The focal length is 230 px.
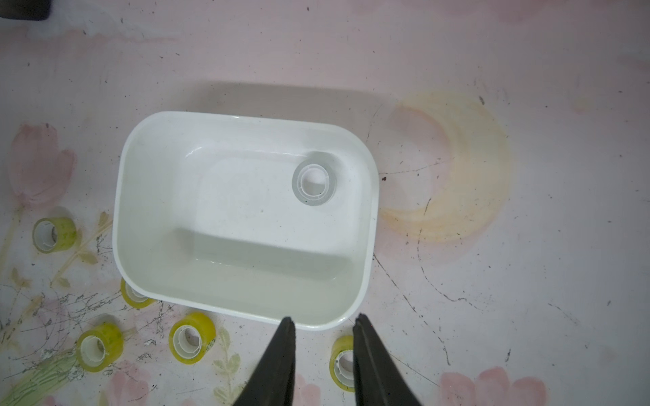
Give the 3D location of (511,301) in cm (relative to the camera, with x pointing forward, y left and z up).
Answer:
(23.3, -19.4, -9.8)

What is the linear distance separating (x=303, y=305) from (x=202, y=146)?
20.7 cm

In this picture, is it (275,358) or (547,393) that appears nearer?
(275,358)

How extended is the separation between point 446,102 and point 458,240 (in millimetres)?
138

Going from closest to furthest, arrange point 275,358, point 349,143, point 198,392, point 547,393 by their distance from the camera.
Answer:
1. point 275,358
2. point 349,143
3. point 547,393
4. point 198,392

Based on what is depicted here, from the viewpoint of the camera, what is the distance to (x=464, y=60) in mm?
240

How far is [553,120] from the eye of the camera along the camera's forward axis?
229 mm

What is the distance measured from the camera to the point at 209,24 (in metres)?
0.279

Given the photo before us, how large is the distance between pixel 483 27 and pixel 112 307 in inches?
21.05

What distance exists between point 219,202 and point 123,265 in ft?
0.339

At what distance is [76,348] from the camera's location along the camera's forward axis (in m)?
0.279

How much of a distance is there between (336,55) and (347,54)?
0.041 feet

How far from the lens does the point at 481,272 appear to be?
0.237 m

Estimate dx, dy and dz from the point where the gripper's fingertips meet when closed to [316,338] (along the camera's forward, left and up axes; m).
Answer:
(0.164, 0.006, -0.098)

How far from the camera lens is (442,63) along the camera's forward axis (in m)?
0.243

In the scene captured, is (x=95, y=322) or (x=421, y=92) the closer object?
(x=421, y=92)

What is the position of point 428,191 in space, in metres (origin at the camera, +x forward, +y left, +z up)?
(0.244, -0.114, 0.007)

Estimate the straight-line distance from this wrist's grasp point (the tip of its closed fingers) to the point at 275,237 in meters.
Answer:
0.176

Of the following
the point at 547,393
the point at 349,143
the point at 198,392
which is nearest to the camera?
the point at 349,143

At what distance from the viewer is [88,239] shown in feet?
0.984

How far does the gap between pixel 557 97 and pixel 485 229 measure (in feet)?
0.465

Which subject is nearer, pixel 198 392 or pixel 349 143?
pixel 349 143

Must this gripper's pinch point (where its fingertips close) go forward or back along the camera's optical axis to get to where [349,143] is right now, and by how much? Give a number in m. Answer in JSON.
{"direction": "forward", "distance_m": 0.098}

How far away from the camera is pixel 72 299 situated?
0.991 feet

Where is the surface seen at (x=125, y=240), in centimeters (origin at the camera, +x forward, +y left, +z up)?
(22.6, 19.5, -3.8)

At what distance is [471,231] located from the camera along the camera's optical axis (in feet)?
0.783

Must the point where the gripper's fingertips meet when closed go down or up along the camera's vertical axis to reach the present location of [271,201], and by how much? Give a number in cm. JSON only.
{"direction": "up", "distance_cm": 4.8}
